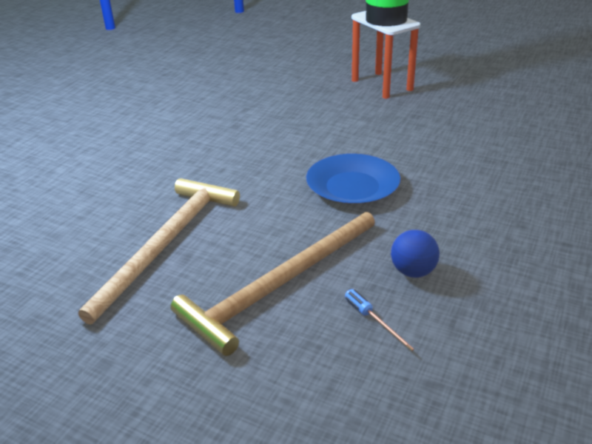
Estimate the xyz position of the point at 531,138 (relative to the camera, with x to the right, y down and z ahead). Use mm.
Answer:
(448, -158, 1202)

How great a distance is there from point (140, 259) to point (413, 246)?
1.260 feet

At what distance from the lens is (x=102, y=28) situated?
1809 millimetres

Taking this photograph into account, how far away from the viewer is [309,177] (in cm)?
107.6

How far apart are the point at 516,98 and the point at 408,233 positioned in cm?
64.4

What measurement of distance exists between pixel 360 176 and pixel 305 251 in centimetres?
25.4

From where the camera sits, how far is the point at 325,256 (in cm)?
91.8

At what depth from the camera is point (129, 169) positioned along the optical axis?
3.787ft

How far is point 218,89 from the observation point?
1436 millimetres

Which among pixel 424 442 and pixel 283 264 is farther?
pixel 283 264

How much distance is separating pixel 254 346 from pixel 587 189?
63.5 centimetres

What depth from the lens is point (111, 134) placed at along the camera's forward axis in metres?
1.271

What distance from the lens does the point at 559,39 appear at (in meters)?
1.623

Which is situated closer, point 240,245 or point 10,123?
point 240,245

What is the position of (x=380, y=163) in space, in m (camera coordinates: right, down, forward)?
(0.149, -0.102, 1.109)

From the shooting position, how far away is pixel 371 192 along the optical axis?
106.1cm

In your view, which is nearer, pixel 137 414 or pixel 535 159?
pixel 137 414
